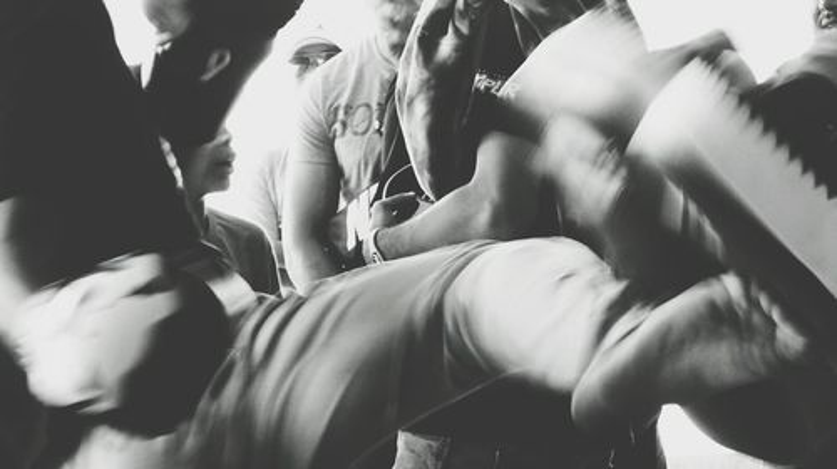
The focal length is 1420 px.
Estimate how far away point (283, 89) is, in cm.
319.3
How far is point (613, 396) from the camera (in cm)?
271.9
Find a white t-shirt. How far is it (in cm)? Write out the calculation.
Pixel: (347, 126)
Endpoints: (345, 245), (352, 47)
Apparent span = √((352 − 345)² + (245 − 47)²) = 198 px
True span ≈ 45.0 cm
Distance = focal length × true span / apparent span = 1420 × 45.0 / 198 = 322.7 cm
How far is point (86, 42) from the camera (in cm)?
297.7
